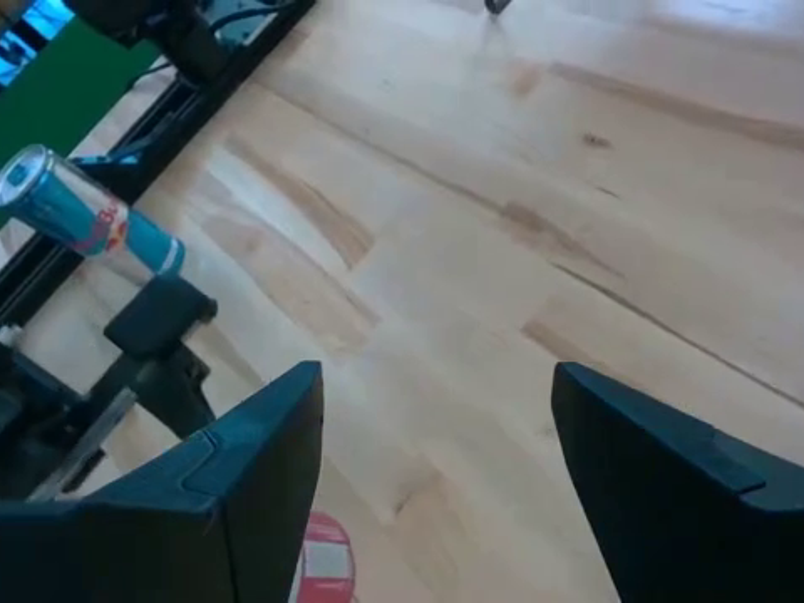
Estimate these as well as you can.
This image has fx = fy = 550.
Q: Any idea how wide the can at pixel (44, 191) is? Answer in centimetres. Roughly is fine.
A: 5 centimetres
